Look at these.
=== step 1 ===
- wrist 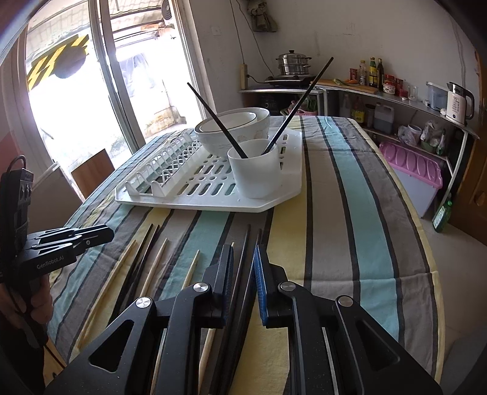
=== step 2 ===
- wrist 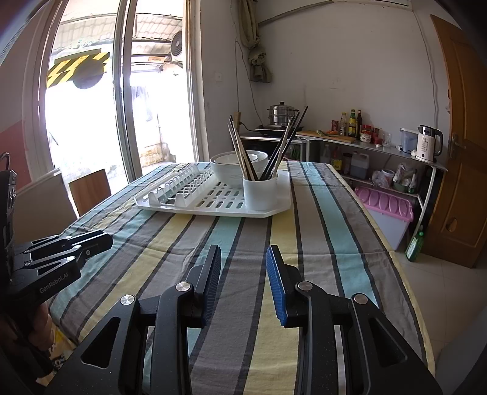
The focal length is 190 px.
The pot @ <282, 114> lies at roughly one thousand four hundred seventy-seven millimetres from the camera.
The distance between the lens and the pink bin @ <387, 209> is one thousand thirty-four millimetres.
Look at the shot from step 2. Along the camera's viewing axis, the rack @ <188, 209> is three hundred ninety-three millimetres out.
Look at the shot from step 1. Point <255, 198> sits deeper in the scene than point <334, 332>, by one hundred ninety-seven millimetres.
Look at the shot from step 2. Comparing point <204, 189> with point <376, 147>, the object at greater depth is point <376, 147>.
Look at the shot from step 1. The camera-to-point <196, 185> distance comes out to three hundred twenty-seven millimetres.
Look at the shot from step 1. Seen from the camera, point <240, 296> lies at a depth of one hundred sixty-nine millimetres.
